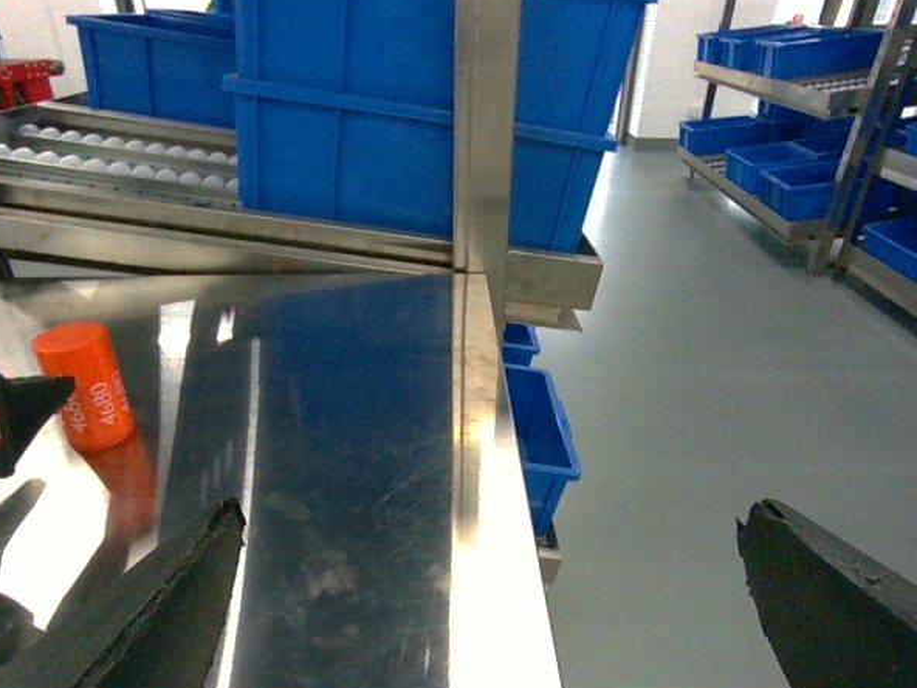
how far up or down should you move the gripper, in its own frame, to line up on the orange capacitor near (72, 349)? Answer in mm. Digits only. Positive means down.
118

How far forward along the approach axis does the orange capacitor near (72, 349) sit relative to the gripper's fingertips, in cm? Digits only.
28.4

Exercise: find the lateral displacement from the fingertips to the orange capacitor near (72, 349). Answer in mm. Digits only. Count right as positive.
-254

